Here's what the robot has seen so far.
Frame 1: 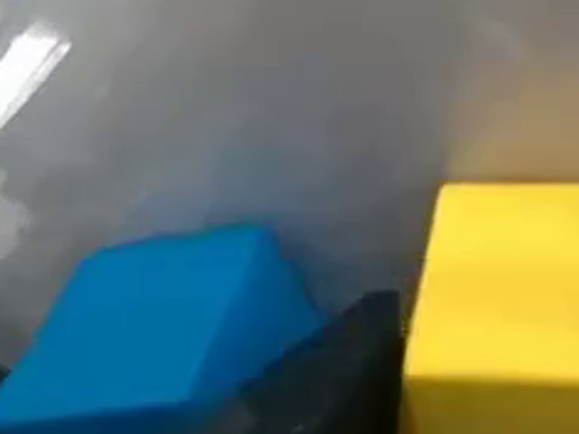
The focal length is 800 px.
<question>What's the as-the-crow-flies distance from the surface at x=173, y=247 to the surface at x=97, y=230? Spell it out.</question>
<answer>Fourteen millimetres</answer>
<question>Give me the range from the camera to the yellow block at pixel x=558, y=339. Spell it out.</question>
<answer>Seventy-four millimetres</answer>
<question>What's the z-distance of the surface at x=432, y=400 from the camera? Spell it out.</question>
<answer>Seventy-seven millimetres</answer>
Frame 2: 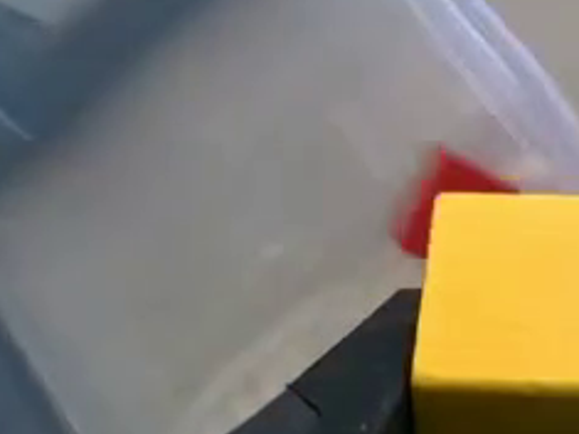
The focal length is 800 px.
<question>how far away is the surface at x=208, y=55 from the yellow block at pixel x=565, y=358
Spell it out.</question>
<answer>Two hundred sixteen millimetres</answer>
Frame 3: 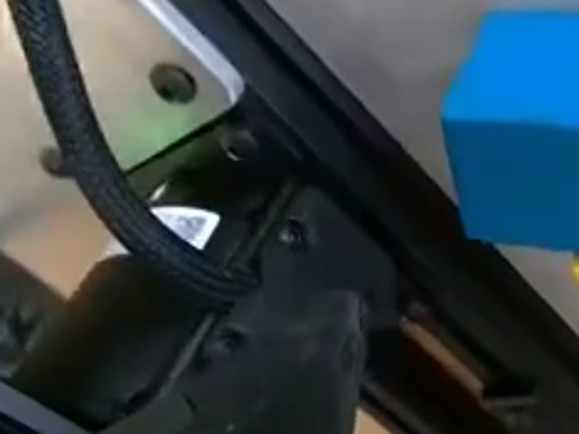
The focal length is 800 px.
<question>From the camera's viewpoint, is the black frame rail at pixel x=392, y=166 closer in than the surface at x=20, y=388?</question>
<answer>No</answer>
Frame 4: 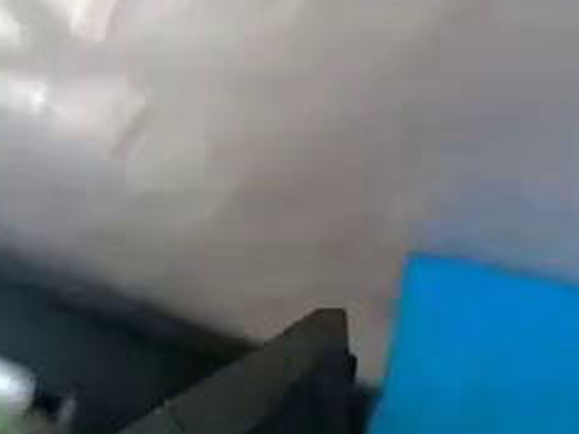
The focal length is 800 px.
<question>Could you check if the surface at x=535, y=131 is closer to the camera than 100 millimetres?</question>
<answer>Yes</answer>
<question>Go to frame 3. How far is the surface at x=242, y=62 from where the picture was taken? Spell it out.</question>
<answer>One hundred sixty-two millimetres</answer>
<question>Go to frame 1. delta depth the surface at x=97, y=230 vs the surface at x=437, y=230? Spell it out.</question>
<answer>Thirty-one millimetres</answer>
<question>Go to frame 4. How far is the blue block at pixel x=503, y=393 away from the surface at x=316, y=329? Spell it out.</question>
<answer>Twenty-three millimetres</answer>
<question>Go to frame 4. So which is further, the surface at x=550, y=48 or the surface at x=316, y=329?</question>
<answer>The surface at x=316, y=329</answer>
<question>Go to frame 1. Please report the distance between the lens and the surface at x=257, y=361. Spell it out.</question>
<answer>One hundred two millimetres</answer>
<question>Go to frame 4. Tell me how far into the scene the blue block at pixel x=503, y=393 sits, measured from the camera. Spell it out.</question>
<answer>Ninety-one millimetres</answer>
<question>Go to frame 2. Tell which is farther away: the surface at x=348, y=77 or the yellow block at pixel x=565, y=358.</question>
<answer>The surface at x=348, y=77</answer>
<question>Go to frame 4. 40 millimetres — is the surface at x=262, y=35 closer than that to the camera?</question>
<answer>No</answer>
